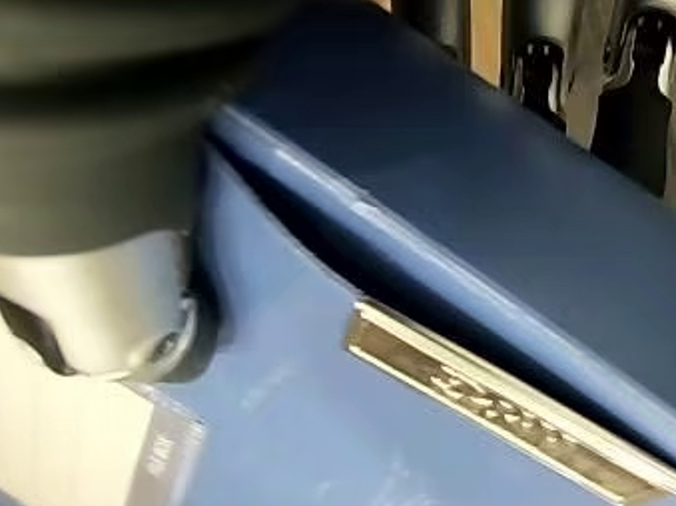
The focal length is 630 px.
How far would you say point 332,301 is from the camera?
76mm

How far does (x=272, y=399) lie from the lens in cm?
9.5

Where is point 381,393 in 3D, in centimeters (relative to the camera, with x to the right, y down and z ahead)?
(0.6, 1.8, 8.2)

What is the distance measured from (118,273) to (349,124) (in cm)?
3.1

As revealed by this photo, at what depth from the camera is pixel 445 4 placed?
13.4cm

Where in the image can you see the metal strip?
(501, 407)

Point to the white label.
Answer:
[44,435]

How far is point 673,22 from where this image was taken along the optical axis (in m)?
0.124

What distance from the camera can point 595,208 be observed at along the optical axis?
84 millimetres

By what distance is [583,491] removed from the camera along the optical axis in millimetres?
77

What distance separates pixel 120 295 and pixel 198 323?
0.58 inches

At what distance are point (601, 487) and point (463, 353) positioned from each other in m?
0.024

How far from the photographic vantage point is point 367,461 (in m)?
0.094

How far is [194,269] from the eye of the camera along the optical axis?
85 mm

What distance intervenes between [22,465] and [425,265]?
13.7 centimetres

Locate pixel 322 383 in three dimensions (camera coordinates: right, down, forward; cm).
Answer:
(-0.2, 1.7, 8.7)
